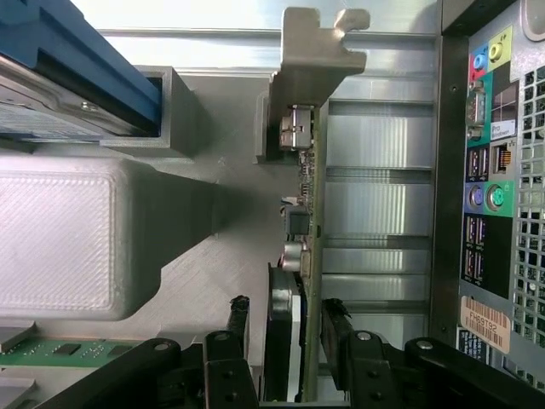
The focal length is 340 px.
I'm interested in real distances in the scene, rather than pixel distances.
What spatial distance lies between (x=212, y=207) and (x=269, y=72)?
8.7cm

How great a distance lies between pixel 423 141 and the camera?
199 millimetres

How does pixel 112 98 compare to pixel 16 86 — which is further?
pixel 112 98

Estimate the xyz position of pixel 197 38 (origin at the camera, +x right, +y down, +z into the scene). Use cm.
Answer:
(-4.4, -10.0, 19.7)

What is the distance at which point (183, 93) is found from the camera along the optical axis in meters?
0.169

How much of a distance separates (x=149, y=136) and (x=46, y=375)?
16.0cm

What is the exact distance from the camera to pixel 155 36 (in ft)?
0.647

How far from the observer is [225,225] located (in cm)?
19.6

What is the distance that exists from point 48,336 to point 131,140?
134 mm

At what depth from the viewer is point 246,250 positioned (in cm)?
19.7

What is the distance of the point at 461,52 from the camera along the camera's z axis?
18.0cm

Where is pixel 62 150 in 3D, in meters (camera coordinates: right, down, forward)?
(-0.120, -0.033, 0.191)

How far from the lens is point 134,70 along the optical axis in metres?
0.128

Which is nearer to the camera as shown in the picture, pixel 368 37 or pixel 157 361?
pixel 157 361

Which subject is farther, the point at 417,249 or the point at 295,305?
the point at 417,249

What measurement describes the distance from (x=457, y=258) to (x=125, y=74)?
0.611 ft

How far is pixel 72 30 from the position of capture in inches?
3.49

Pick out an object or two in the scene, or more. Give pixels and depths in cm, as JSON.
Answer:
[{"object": "barcode sticker", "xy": [485, 322], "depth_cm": 16.3}, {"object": "green memory stick", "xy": [69, 348], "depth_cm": 18.5}, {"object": "grey holder tray", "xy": [231, 273], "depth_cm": 19.8}, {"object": "blue-framed hard drive", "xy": [77, 60], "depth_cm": 9.3}, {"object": "aluminium table slats", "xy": [375, 205], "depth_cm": 20.1}, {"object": "gpu", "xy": [306, 223], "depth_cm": 12.2}]
